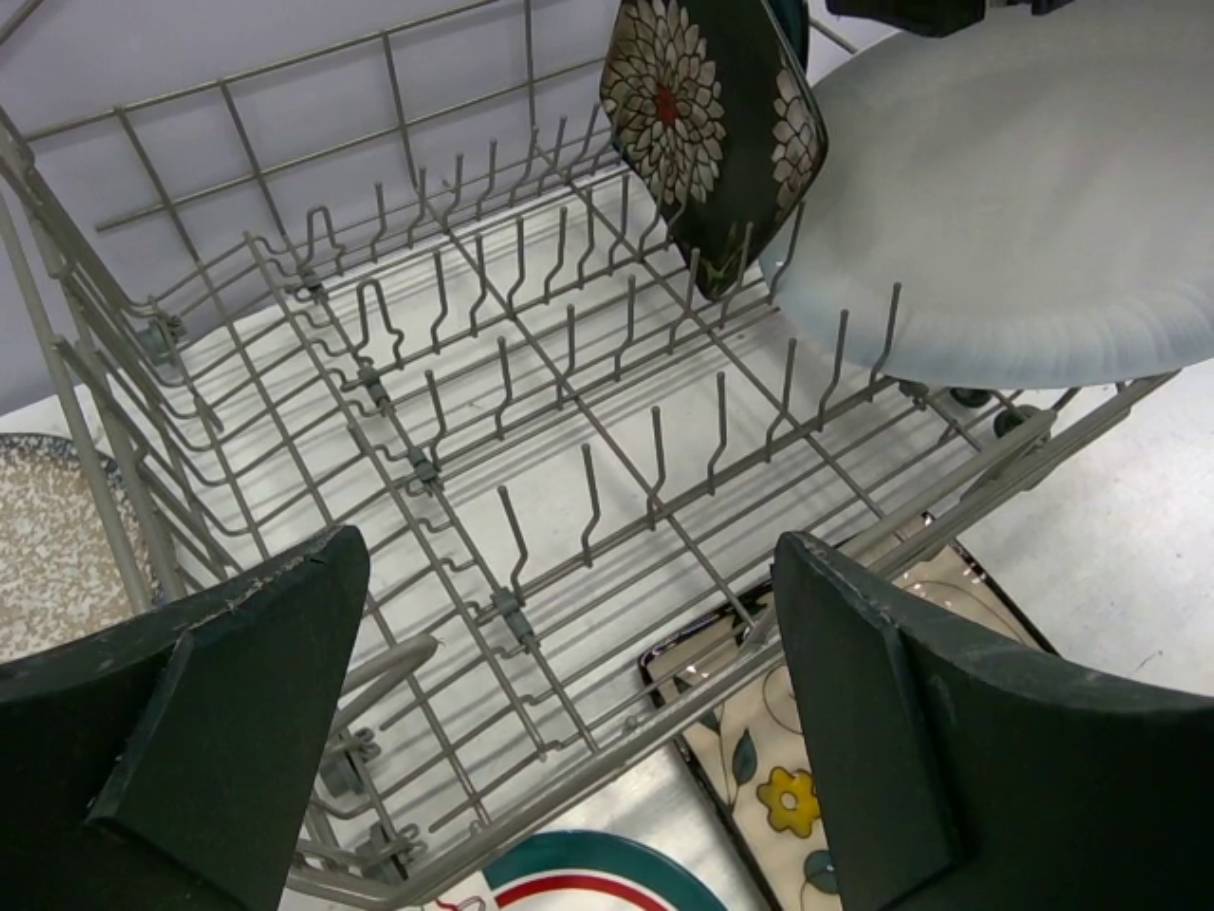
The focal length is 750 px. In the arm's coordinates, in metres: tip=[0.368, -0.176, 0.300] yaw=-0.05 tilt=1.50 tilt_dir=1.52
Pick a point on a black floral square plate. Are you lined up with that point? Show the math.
Black floral square plate: at (706, 95)
Going straight down, the gripper lands at: (570, 811)
Error right in the image ~ 0.076 m
Error up in the image ~ 0.382 m
Image right, in the arm's axes = (cos(yaw), sin(yaw)) = (cos(-0.05), sin(-0.05)) = (0.999, -0.050)
Image up, in the arm's axes = (-sin(yaw), cos(yaw)) = (0.050, 0.999)
Move = error right * image right + error up * image up = 0.076 * (0.999, -0.050) + 0.382 * (0.050, 0.999) = (0.095, 0.378) m
Goal = tip + move = (0.368, -0.176) + (0.095, 0.378) = (0.463, 0.202) m
Distance to move = sqrt(0.095**2 + 0.378**2) = 0.390 m
Lined up (within 0.02 m)? 0.390 >= 0.02, so no
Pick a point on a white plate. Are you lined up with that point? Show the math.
White plate: at (1017, 171)
Going straight down, the gripper lands at: (570, 811)
Error right in the image ~ 0.227 m
Error up in the image ~ 0.277 m
Image right, in the arm's axes = (cos(yaw), sin(yaw)) = (cos(-0.05), sin(-0.05)) = (0.999, -0.050)
Image up, in the arm's axes = (-sin(yaw), cos(yaw)) = (0.050, 0.999)
Move = error right * image right + error up * image up = 0.227 * (0.999, -0.050) + 0.277 * (0.050, 0.999) = (0.241, 0.265) m
Goal = tip + move = (0.368, -0.176) + (0.241, 0.265) = (0.609, 0.089) m
Distance to move = sqrt(0.241**2 + 0.265**2) = 0.358 m
Lined up (within 0.02 m)? 0.358 >= 0.02, so no
